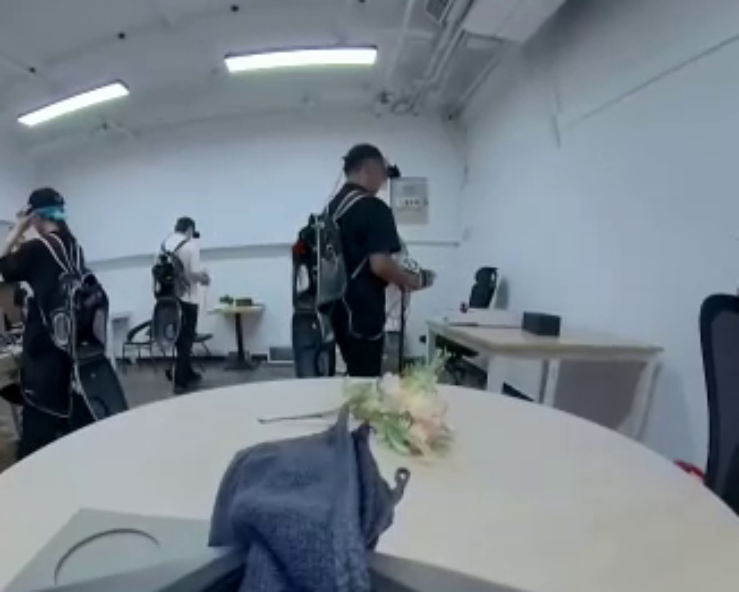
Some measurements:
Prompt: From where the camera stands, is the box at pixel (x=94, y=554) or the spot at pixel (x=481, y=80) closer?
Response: The box at pixel (x=94, y=554).

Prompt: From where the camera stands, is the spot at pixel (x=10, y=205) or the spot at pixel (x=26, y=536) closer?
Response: The spot at pixel (x=26, y=536).

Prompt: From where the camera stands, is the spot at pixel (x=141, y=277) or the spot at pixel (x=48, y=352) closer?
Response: The spot at pixel (x=48, y=352).

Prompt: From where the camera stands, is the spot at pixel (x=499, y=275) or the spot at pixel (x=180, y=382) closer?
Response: The spot at pixel (x=180, y=382).

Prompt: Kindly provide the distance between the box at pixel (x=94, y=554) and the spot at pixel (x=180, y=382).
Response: 3.55 m.

